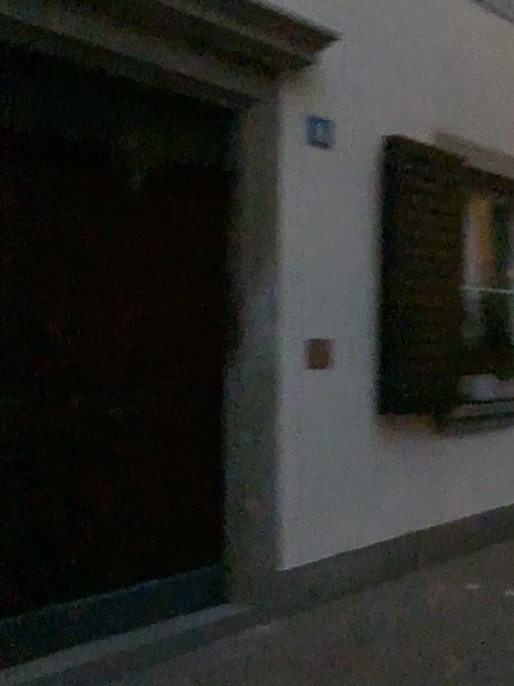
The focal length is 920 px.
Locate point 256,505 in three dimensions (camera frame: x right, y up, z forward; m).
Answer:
(0.00, -0.74, 4.31)

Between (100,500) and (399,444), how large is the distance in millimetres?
1825

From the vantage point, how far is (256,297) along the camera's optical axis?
14.2 ft

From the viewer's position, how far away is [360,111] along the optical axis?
15.3 ft

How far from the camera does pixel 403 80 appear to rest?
4.87 metres

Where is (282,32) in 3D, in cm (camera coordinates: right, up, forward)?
(12, 144, 419)

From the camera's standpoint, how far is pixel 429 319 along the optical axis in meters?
4.87

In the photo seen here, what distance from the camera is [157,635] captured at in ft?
12.8

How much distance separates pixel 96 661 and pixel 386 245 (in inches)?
96.4

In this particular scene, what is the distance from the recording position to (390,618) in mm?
4366

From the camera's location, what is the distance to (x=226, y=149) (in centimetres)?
428

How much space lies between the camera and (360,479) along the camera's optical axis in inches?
188

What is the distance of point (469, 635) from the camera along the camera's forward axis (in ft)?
13.6

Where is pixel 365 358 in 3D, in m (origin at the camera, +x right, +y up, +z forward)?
(0.55, -0.08, 4.74)

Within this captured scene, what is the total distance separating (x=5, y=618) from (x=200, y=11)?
249 centimetres
